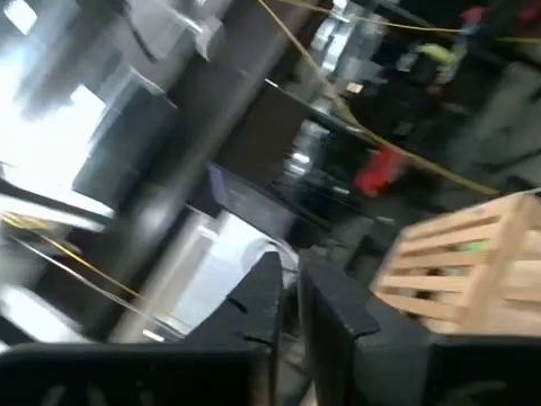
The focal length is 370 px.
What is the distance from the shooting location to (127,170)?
3.672m

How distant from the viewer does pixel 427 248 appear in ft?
1.407

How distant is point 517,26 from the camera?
137.86 inches

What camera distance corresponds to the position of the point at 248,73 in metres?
3.643

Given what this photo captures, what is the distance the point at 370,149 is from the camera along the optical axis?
3.463m

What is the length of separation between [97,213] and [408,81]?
3.078 m

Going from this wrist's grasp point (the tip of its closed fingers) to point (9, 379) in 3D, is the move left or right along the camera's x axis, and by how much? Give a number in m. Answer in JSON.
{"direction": "left", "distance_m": 0.032}

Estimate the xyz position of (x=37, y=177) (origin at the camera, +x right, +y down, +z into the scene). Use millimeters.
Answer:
(-2038, -222, 3103)

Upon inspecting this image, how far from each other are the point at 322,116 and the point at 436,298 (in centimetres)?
330.3

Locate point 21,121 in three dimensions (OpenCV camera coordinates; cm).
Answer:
(-194.8, -64.0, 276.8)

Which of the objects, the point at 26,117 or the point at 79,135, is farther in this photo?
the point at 79,135

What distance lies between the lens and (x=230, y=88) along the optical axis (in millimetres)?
3662

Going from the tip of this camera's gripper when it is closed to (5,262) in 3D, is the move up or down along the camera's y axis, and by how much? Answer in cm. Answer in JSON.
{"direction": "down", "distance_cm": 50.9}

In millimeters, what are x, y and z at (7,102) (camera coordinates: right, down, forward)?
(-1957, -750, 2619)

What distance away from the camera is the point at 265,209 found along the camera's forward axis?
1295 millimetres

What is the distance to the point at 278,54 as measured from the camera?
11.853 ft

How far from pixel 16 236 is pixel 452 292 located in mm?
3708

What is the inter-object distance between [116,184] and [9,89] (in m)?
1.289

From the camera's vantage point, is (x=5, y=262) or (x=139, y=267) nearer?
(x=5, y=262)

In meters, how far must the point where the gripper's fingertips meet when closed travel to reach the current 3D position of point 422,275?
0.337

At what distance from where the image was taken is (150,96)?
3.596m

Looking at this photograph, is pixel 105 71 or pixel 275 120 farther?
pixel 275 120

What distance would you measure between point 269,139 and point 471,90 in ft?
6.698

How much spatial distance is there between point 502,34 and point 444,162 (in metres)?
1.209

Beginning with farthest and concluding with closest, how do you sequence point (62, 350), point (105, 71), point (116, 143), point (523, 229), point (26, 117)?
1. point (116, 143)
2. point (105, 71)
3. point (26, 117)
4. point (523, 229)
5. point (62, 350)

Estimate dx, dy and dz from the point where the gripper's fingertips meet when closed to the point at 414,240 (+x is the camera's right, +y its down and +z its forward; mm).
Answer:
(179, 30, 371)

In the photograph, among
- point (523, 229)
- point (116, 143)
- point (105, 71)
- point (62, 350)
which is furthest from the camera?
point (116, 143)
